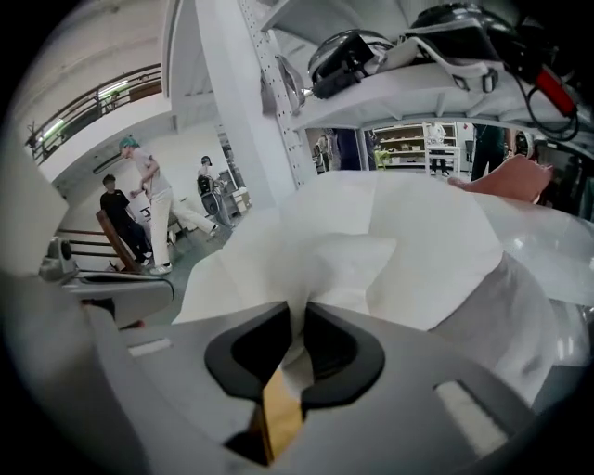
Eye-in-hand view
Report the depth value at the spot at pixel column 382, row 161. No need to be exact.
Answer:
153 in
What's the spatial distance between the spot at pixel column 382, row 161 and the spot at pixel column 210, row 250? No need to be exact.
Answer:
204 in
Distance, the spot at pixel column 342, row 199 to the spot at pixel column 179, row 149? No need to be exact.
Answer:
161 in
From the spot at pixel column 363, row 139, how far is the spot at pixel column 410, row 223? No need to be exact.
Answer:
31 in
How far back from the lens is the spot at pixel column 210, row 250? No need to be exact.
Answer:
60 in
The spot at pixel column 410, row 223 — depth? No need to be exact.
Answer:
8 in
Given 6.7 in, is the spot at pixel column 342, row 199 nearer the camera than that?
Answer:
No
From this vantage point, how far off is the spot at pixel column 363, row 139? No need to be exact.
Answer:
28 in
